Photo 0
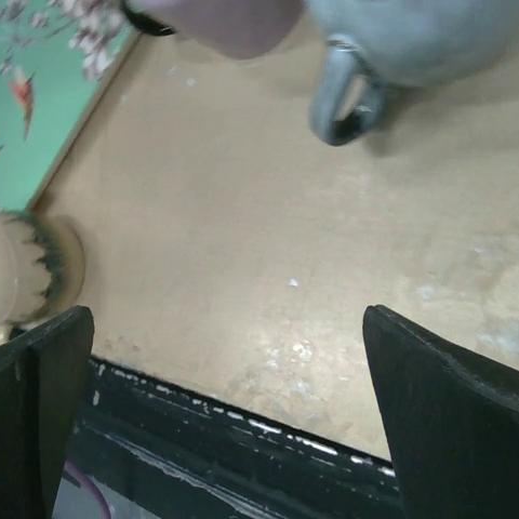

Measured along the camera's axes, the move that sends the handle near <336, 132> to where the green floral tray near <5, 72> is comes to 28.0 centimeters to the left, 12.9 centimeters up and 23.8 centimeters forward.
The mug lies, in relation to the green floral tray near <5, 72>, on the right side of it in the image.
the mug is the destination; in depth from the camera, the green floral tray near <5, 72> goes closer
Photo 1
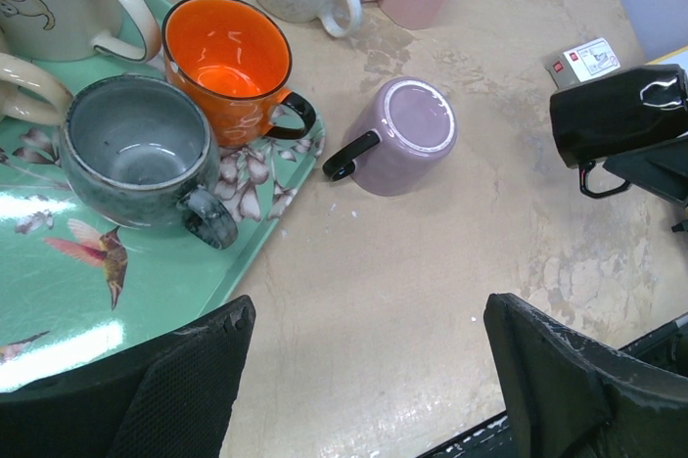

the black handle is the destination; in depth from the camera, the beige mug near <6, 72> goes farther
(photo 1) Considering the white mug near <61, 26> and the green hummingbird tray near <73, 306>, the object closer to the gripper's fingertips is the green hummingbird tray.
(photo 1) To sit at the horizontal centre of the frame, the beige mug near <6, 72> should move right.
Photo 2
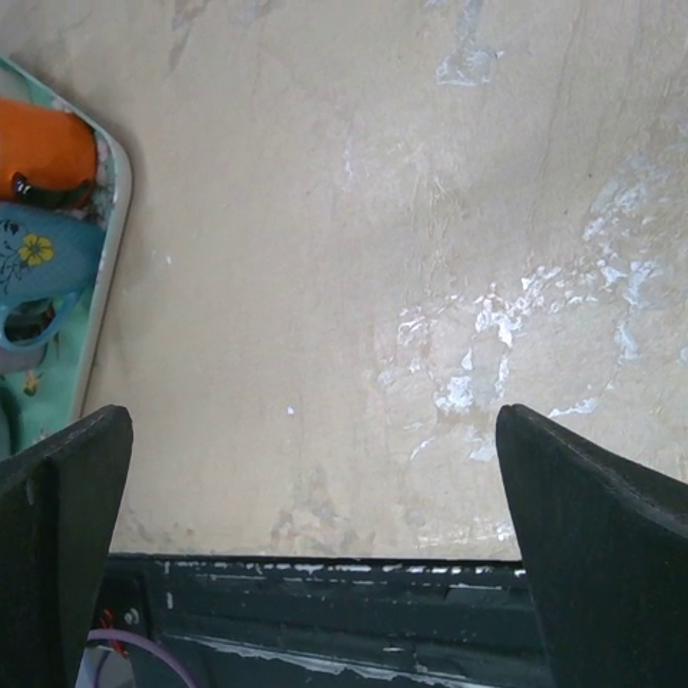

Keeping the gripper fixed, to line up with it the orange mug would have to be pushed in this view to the right.
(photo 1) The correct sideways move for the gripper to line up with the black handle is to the left.
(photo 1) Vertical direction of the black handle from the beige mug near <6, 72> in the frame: down
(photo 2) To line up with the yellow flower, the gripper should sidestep left.
